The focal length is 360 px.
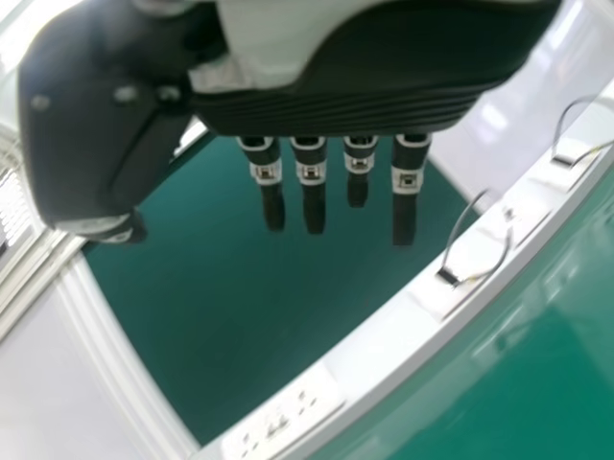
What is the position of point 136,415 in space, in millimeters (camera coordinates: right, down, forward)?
(-330, 321, 529)

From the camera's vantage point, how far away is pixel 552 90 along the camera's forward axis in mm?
677

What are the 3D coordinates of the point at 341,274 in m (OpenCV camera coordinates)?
(0.023, 0.072, 0.587)

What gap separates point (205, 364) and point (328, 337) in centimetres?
20.8

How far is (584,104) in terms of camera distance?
659 mm

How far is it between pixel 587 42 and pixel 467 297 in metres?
0.764

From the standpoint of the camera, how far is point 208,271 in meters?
0.590

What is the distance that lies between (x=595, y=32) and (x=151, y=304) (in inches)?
47.74

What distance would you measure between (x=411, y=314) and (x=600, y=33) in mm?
903

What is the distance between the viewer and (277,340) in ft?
1.848

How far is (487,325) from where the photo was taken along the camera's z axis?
47.1 centimetres

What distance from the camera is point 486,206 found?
61.4 centimetres

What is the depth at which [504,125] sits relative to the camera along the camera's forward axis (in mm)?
665

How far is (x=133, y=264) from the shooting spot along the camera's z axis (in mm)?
594

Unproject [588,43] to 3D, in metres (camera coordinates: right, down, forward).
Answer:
(0.664, -0.476, 0.698)

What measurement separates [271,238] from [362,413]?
1.024 feet

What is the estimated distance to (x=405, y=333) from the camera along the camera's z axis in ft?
1.682

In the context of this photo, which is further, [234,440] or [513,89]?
[513,89]

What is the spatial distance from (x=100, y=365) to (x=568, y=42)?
1237mm
